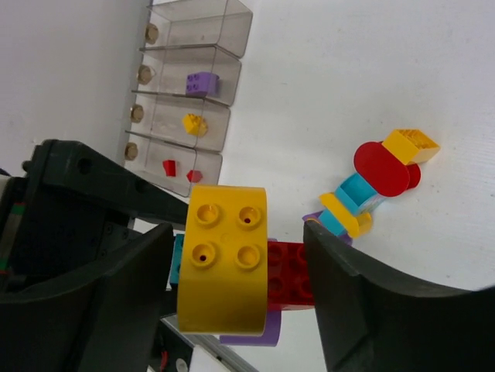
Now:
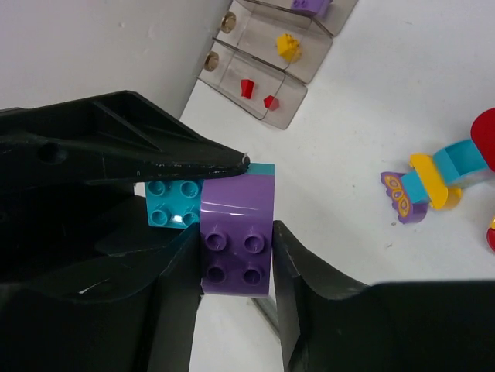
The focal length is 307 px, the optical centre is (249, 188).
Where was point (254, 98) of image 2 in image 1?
[179, 174]
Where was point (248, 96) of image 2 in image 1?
[173, 174]
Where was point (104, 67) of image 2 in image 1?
hidden
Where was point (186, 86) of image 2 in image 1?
hidden
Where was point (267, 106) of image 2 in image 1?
[190, 180]
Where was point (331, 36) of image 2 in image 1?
[227, 106]
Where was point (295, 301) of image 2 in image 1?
on the gripper
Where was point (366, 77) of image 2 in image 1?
[266, 134]
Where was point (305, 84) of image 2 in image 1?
[218, 152]
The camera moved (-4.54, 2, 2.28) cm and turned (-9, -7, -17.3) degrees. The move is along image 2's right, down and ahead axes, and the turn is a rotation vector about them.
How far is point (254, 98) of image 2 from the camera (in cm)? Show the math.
Match in image 1: (179, 174)
Lens distortion: small
With the camera's turn undone = (179, 174) rotated by (9, 7, 17.3) degrees = (230, 111)
Disparity in x = 230 - 254 = -24 px
Pixels from centre = 230 - 249 = -19 px
Depth = (focal length * move right - pixels from centre * move ahead) / disparity = (307 * (-4.54) - (-19) * 2.28) / (-24) = (-1393.78 - (-43.32)) / (-24) = -1350.46 / (-24) = 56.3 cm
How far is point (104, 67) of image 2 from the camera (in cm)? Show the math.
Match in image 1: hidden, so can't triangulate
Depth: about 65.0 cm
